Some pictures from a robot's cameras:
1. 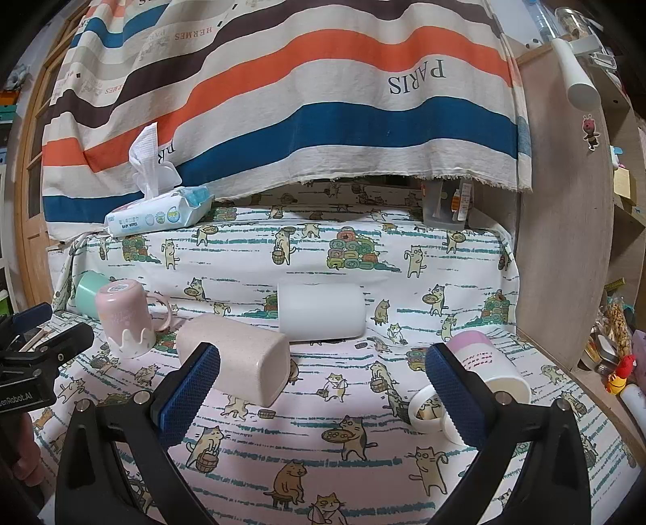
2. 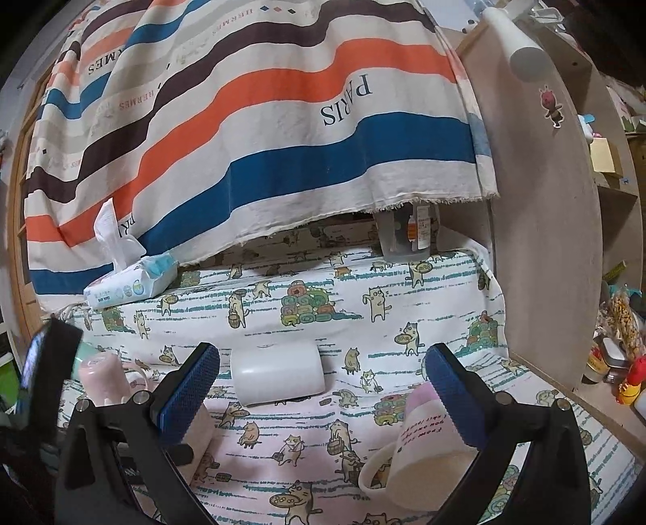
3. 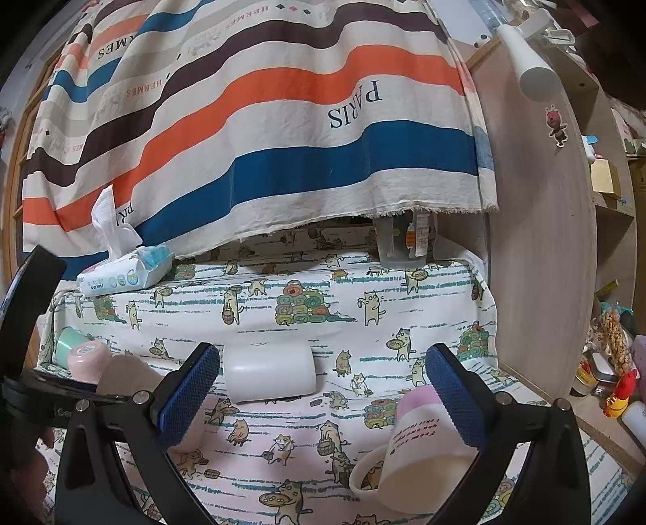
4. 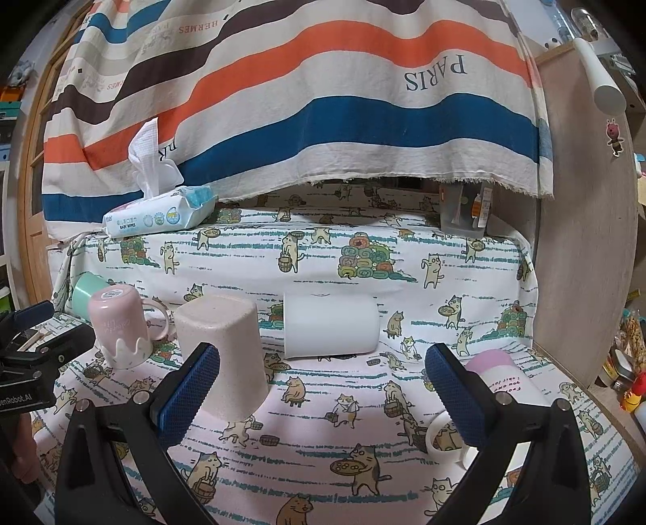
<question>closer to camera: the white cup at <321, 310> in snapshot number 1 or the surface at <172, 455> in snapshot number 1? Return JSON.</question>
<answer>{"answer": "surface at <172, 455> in snapshot number 1"}</answer>
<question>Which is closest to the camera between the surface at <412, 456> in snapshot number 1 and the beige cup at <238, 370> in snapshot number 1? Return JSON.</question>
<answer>{"answer": "surface at <412, 456> in snapshot number 1"}</answer>
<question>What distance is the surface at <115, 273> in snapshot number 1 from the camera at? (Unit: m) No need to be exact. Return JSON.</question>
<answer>{"answer_m": 0.38}</answer>
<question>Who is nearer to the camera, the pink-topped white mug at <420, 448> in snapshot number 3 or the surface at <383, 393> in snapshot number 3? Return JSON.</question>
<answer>{"answer": "pink-topped white mug at <420, 448> in snapshot number 3"}</answer>
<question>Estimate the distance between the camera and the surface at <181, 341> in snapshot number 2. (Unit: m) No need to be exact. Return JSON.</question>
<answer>{"answer_m": 0.34}</answer>
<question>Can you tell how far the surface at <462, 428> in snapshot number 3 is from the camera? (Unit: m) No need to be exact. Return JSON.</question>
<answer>{"answer_m": 0.07}</answer>
